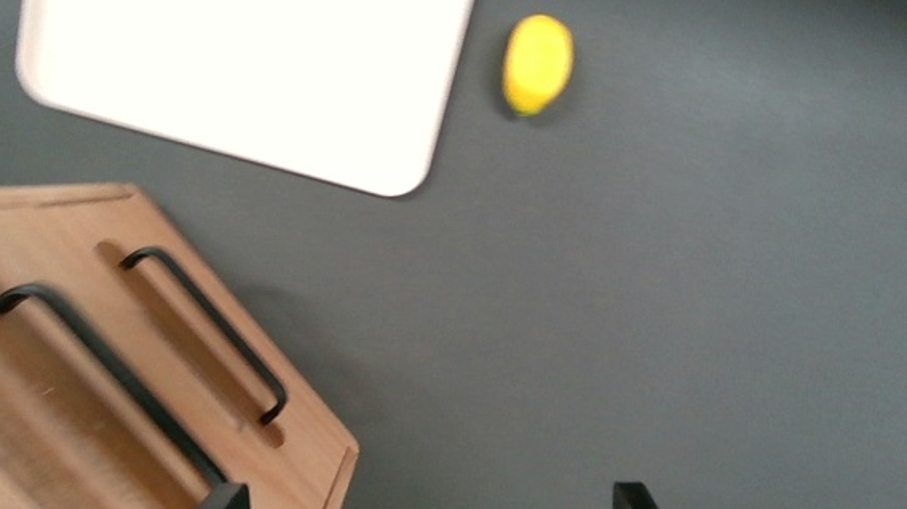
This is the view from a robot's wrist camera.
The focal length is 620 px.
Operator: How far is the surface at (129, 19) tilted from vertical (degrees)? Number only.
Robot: 90
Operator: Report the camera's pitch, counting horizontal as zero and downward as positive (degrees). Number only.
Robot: 81
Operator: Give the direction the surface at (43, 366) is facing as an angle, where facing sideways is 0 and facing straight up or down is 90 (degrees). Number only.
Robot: 6
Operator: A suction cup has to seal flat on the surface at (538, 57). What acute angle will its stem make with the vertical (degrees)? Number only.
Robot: 4
